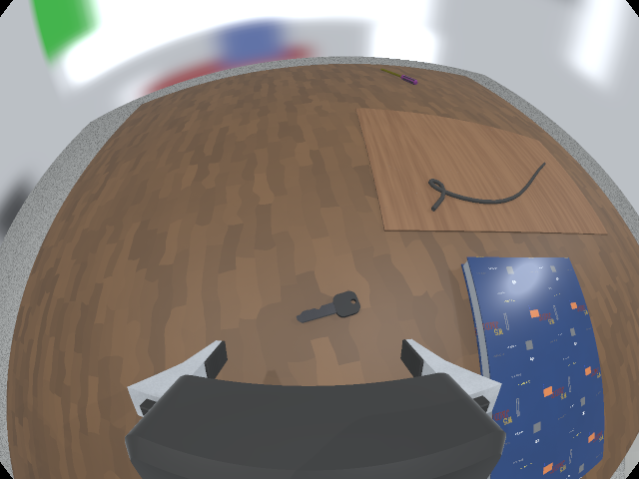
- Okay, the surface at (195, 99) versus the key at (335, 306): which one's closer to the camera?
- The key at (335, 306).
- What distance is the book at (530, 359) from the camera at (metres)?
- 0.122 metres.
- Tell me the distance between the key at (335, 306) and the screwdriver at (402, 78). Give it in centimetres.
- 61.4 centimetres.
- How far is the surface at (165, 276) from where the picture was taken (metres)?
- 0.191 metres.
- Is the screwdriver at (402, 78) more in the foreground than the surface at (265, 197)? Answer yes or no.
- No.
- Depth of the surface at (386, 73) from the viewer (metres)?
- 0.555 metres.
